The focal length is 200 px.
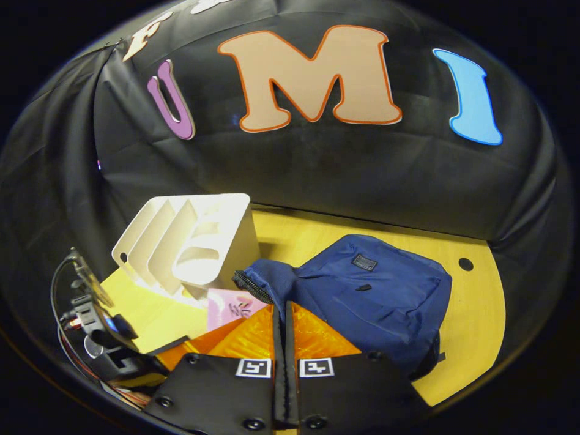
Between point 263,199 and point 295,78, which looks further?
point 263,199

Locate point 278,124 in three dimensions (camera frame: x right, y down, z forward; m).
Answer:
(-0.026, -0.245, 0.409)

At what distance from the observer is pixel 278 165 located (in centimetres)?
51.2

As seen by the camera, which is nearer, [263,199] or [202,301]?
[202,301]

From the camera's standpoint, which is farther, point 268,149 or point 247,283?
point 268,149

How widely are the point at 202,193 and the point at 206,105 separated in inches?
14.77

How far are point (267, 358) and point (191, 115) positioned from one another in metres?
0.604

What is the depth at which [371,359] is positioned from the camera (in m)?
0.060

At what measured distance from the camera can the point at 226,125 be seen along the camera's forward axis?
0.447 metres

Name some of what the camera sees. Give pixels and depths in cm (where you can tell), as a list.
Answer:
- pink book (228,306)
- bookshelf (191,241): 34.9 cm
- schoolbag (374,290)

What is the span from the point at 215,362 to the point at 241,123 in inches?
19.79

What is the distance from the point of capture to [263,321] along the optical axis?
0.108 metres

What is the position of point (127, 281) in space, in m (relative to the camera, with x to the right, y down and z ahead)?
(-0.493, 0.216, 0.417)

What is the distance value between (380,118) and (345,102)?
0.084 m

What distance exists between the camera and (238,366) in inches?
2.28

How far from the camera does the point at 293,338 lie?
9.0cm

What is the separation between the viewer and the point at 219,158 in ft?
1.785

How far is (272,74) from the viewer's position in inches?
12.01
